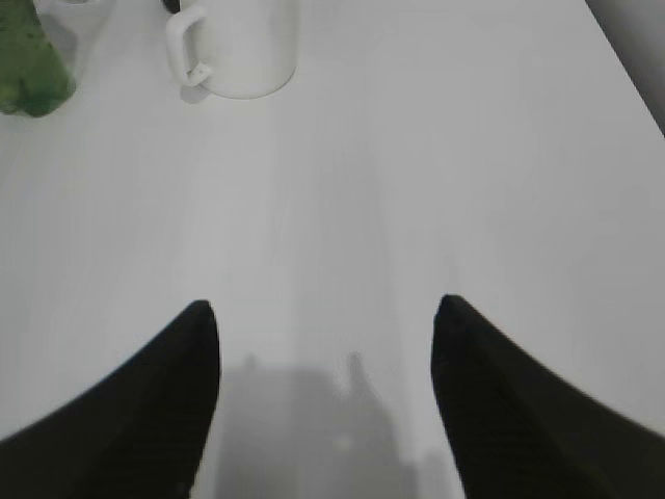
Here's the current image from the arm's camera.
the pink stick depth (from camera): not in frame
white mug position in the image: (240, 47)
